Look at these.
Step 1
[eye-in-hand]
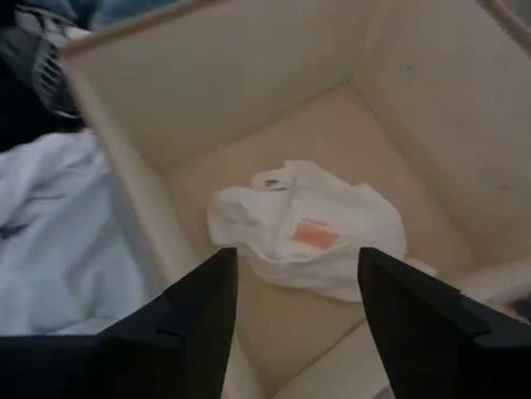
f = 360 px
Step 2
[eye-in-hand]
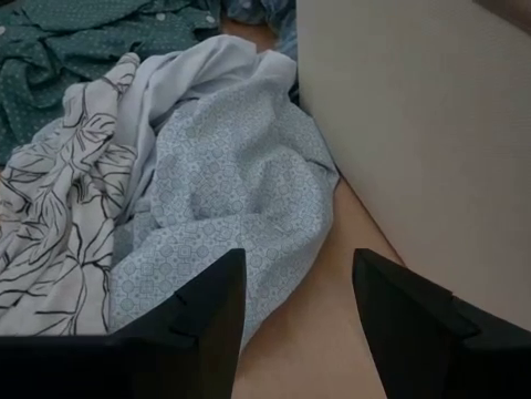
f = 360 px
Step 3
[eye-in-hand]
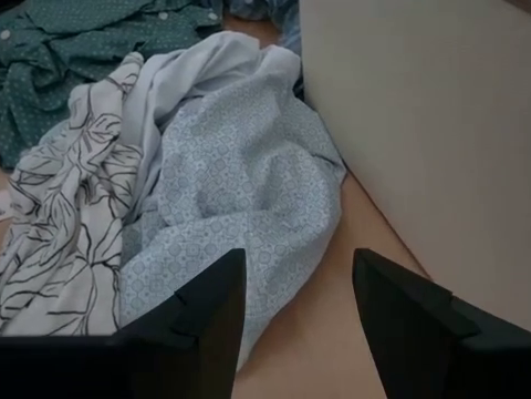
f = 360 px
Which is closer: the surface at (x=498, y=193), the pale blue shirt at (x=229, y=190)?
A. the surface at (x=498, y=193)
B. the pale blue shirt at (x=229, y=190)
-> A
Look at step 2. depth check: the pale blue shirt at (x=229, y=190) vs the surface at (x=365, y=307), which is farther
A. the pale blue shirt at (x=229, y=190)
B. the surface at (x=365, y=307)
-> A
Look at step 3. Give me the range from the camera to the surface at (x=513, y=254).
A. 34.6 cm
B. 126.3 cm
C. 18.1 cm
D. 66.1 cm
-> C
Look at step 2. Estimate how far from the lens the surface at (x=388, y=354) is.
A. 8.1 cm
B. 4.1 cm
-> A
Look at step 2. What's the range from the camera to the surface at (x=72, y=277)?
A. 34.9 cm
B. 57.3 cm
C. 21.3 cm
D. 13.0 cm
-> C
